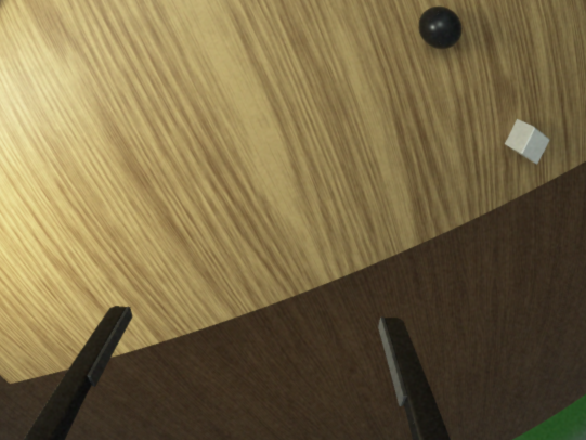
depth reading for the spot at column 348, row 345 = 165.8 centimetres.
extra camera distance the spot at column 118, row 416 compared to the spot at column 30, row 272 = 148.4 centimetres.
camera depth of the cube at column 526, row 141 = 31.4 centimetres.
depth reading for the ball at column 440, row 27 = 24.7 centimetres.
